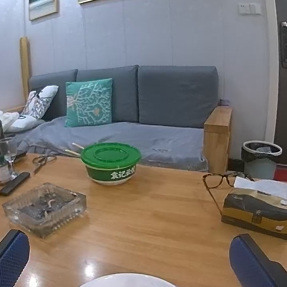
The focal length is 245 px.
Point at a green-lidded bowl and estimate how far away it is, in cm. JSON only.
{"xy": [111, 162], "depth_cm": 65.8}
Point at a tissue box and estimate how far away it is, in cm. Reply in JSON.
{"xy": [260, 208], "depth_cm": 42.0}
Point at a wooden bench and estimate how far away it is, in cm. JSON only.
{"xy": [160, 224], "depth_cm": 50.1}
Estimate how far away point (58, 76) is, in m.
2.065
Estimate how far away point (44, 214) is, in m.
0.530
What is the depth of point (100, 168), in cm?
63.6
